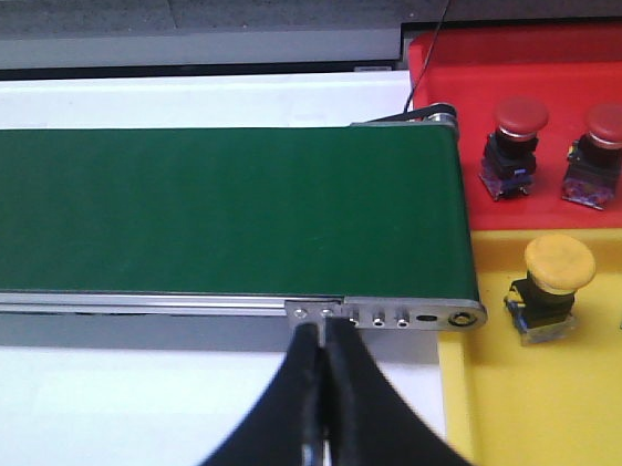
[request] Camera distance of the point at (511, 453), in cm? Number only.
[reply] 31.7
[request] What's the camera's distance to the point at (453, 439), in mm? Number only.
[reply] 296
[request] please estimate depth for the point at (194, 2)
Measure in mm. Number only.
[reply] 515
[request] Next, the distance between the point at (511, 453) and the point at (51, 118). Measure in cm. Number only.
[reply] 51.4
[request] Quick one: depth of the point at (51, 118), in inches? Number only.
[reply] 22.2
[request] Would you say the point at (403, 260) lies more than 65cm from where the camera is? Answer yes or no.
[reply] no
